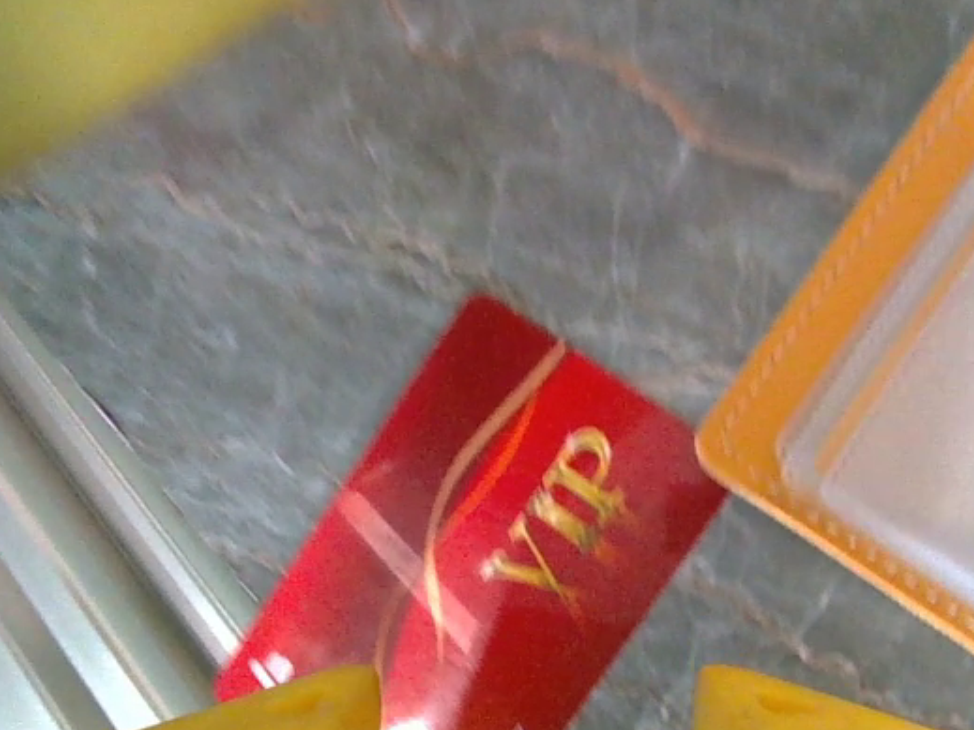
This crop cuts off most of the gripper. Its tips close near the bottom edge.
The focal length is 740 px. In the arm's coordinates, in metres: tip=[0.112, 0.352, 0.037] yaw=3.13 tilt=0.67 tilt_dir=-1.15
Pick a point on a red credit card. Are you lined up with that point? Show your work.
Red credit card: pixel (526, 501)
Going straight down, the gripper lands at: (579, 673)
Gap right in the image: about -0.009 m
Gap up in the image: about 0.027 m
Image right, in the arm's axes = (cos(yaw), sin(yaw)) = (cos(3.13), sin(3.13)) = (-1.000, 0.012)
Image up, in the arm's axes = (-sin(yaw), cos(yaw)) = (-0.012, -1.000)
Move = gap right * image right + gap up * image up = -0.009 * (-1.000, 0.012) + 0.027 * (-0.012, -1.000) = (0.009, -0.027) m
New position = tip + move = (0.112, 0.352) + (0.009, -0.027) = (0.121, 0.325) m
Distance to move = sqrt(0.009^2 + (-0.027)^2) = 0.028 m
Lined up (within 0.02 m)? 0.028 >= 0.02, so no
